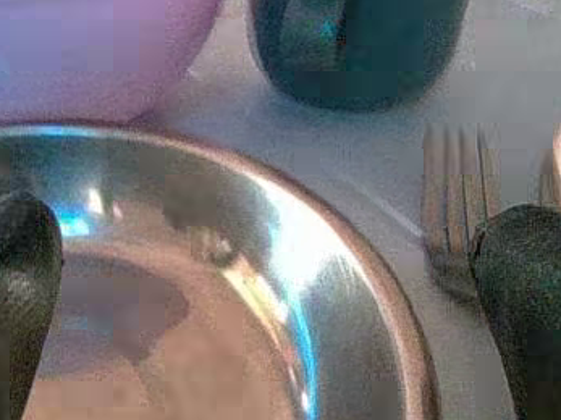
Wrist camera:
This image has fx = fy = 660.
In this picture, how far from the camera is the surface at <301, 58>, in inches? 8.5 in
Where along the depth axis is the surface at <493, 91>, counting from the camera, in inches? 10.5 in
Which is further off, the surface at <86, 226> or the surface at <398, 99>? The surface at <398, 99>
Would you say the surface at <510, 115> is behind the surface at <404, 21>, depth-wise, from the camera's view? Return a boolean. True
